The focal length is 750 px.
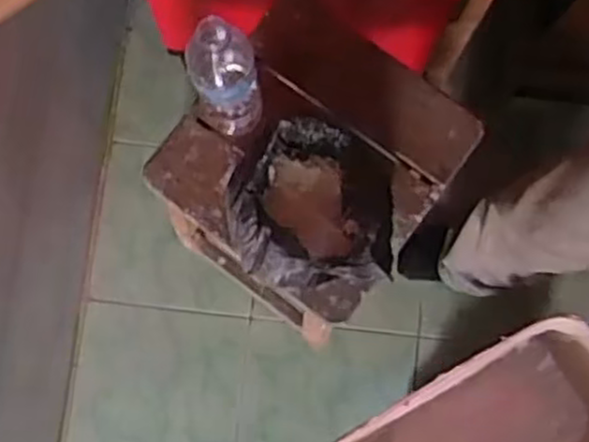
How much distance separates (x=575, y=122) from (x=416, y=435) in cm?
94.3

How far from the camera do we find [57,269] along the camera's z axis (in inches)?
49.71

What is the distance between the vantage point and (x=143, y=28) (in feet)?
4.657

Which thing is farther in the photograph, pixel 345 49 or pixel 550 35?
pixel 550 35

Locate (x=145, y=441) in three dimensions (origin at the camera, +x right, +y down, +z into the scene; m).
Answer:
(-0.263, 0.390, 1.314)

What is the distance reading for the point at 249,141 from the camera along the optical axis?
85.5 cm

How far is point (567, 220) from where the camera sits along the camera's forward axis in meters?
0.783

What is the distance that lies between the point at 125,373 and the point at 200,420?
16.0 cm

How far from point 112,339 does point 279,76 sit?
0.676 meters

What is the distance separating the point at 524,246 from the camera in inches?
35.05

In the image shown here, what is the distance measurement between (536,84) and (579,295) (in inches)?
14.10

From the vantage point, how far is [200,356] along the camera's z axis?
1349 mm

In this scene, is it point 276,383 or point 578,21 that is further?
point 276,383

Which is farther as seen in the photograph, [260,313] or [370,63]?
[260,313]

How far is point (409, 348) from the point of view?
132.7cm

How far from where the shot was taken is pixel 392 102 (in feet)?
2.882

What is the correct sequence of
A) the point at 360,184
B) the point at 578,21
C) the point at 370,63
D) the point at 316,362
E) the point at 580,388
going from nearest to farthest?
1. the point at 580,388
2. the point at 360,184
3. the point at 370,63
4. the point at 578,21
5. the point at 316,362

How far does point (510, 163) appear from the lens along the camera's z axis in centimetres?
134.9

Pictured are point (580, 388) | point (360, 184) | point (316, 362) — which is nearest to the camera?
point (580, 388)

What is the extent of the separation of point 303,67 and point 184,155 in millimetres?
174

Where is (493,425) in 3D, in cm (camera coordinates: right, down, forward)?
(13.2, 13.6, 50.5)

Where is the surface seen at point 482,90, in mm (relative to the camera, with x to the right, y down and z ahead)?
(320, -223, 1293)

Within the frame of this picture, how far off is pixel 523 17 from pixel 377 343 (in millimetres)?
594
